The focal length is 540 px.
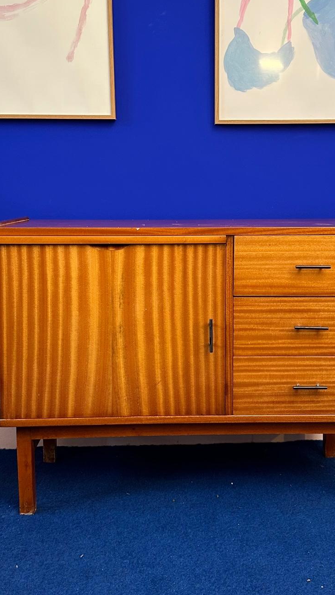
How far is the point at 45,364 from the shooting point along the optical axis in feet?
4.65

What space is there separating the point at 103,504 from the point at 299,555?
556mm

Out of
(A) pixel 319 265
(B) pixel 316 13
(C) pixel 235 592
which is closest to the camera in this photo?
(C) pixel 235 592

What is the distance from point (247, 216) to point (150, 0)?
77cm

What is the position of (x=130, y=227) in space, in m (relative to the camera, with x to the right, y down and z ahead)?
(-0.09, -0.18, 1.37)

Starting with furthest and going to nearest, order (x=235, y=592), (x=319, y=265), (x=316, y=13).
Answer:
(x=316, y=13)
(x=319, y=265)
(x=235, y=592)

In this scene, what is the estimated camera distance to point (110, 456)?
6.04 feet

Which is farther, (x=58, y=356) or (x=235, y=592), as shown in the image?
(x=58, y=356)

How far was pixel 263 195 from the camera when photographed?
1818 mm

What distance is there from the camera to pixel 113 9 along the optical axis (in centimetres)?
173

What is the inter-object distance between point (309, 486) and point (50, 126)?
4.62ft

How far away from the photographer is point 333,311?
4.54 feet

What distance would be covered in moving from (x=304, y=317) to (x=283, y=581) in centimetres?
62

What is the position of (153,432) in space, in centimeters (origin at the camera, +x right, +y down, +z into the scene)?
(-4, 36, 147)

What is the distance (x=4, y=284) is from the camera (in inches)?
54.5

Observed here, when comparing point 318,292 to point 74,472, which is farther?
point 74,472

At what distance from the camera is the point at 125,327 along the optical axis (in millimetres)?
1402

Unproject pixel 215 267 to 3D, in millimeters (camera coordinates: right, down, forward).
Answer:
(125, -78, 1376)

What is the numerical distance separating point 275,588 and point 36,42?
1682 mm

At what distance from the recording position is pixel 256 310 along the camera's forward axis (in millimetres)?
1391

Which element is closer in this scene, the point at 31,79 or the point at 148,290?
the point at 148,290

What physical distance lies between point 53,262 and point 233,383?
56 centimetres

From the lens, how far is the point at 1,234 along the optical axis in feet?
4.46
